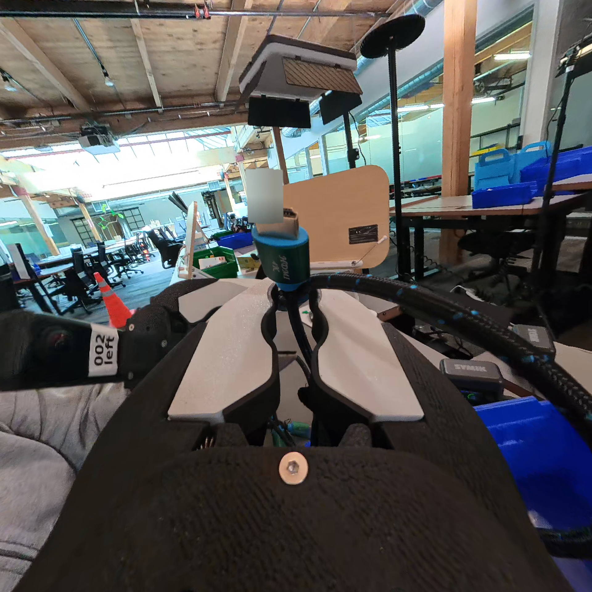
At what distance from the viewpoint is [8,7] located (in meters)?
2.172

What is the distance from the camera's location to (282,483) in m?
0.048

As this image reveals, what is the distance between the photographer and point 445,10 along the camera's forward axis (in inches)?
83.33

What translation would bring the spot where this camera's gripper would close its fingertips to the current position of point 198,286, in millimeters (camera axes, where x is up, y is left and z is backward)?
(-1, 79, -57)

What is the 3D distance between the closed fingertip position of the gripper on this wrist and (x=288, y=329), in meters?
0.572

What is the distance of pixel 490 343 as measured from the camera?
0.205ft

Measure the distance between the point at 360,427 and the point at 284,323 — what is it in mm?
684

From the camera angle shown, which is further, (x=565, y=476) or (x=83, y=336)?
(x=565, y=476)

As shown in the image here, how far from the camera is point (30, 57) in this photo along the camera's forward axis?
2.995m

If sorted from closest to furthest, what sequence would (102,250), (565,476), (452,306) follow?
(452,306) < (565,476) < (102,250)

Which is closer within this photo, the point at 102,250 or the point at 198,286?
the point at 198,286

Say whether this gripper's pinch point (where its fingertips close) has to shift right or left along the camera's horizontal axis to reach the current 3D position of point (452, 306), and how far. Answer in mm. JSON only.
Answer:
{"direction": "right", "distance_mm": 43}

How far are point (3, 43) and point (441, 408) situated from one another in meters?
5.549

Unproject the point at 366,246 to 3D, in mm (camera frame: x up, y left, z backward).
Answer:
(120, -170, -597)

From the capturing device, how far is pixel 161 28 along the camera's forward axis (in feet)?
10.802

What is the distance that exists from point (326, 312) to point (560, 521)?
1.160ft

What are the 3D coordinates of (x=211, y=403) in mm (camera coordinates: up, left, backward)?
(-29, 23, -66)

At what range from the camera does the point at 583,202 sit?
1271 mm

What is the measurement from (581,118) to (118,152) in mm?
6992

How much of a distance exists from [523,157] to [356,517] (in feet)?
7.613

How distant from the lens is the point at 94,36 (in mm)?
3213

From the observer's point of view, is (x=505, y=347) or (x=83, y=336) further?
(x=83, y=336)

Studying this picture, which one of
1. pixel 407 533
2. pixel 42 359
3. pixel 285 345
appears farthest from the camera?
pixel 285 345

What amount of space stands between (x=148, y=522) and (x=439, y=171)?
548.2 cm

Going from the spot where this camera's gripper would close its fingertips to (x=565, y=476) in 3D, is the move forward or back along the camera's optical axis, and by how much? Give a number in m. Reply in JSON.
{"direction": "forward", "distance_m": 0.125}

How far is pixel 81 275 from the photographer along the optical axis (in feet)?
13.761

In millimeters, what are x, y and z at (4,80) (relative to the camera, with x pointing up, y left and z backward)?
(3040, 4125, -3511)
